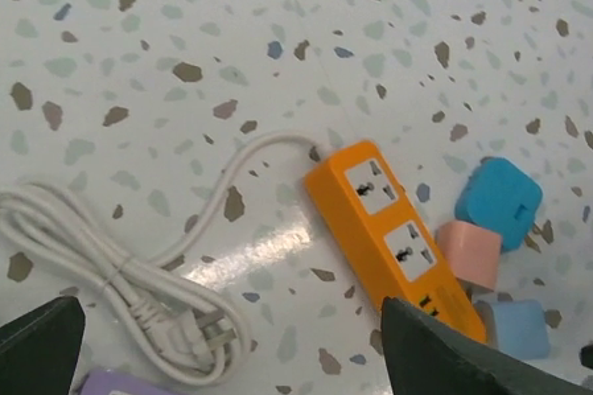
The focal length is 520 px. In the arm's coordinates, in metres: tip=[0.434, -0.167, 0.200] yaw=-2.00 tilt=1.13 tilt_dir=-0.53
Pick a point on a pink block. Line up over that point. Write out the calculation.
Pink block: pixel (470, 249)
Going straight down, the gripper lands at: (182, 336)
Gap right in the image ≈ 0.200 m
Gap up in the image ≈ 0.063 m
Image right, in the arm's axes = (cos(yaw), sin(yaw)) = (cos(-2.00), sin(-2.00)) = (-0.416, -0.909)
Image up, in the arm's axes = (-sin(yaw), cos(yaw)) = (0.909, -0.416)
Move = gap right · image right + gap up · image up = 0.200 · (-0.416, -0.909) + 0.063 · (0.909, -0.416) = (-0.026, -0.208) m
Target = tip + move = (0.434, -0.167) + (-0.026, -0.208) = (0.408, -0.375) m
Length of the move = √((-0.026)² + (-0.208)²) = 0.210 m
Lined up already (within 0.02 m)? 0.210 ≥ 0.02, so no
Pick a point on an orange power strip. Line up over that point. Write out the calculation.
Orange power strip: pixel (395, 256)
Going straight down, the gripper lands at: (182, 336)
Gap right in the image ≈ 0.135 m
Gap up in the image ≈ 0.052 m
Image right, in the arm's axes = (cos(yaw), sin(yaw)) = (cos(-2.00), sin(-2.00)) = (-0.416, -0.909)
Image up, in the arm's axes = (-sin(yaw), cos(yaw)) = (0.909, -0.416)
Move = gap right · image right + gap up · image up = 0.135 · (-0.416, -0.909) + 0.052 · (0.909, -0.416) = (-0.009, -0.144) m
Target = tip + move = (0.434, -0.167) + (-0.009, -0.144) = (0.425, -0.311) m
Length of the move = √((-0.009)² + (-0.144)²) = 0.144 m
Lined up already (within 0.02 m)? 0.144 ≥ 0.02, so no
